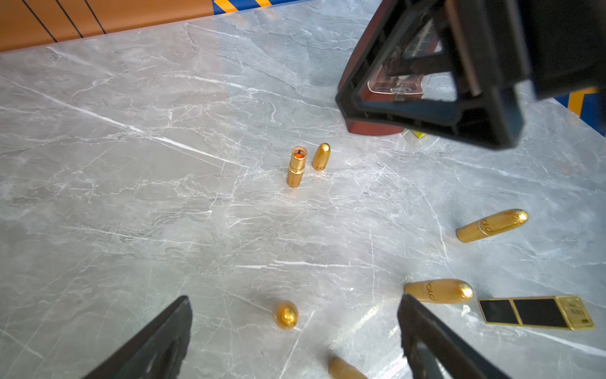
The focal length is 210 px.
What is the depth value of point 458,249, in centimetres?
26.1
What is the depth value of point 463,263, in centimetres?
25.5
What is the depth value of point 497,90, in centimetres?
6.3
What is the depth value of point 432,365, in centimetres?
8.1
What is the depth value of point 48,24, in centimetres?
34.3
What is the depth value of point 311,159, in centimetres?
29.4
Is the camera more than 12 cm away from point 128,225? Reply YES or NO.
YES
